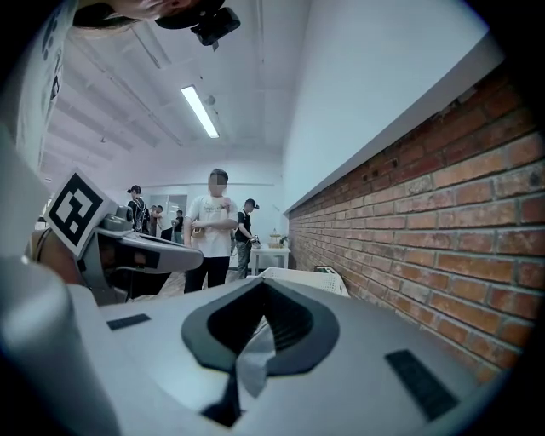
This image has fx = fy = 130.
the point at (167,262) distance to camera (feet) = 0.4
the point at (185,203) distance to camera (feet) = 10.8
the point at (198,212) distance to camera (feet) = 3.8
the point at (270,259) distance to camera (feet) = 9.8
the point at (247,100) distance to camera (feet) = 5.8
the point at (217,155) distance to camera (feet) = 10.2
